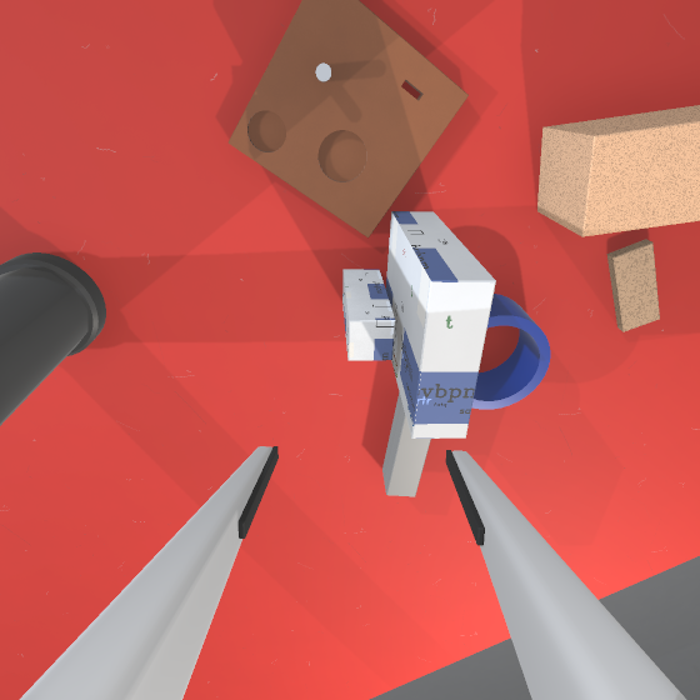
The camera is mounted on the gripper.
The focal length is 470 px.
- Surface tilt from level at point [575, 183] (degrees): 90
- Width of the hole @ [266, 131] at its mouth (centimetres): 2.8
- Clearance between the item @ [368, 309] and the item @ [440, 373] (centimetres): 0.7
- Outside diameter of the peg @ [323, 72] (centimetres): 1.0
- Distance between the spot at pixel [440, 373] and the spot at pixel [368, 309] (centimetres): 8.4
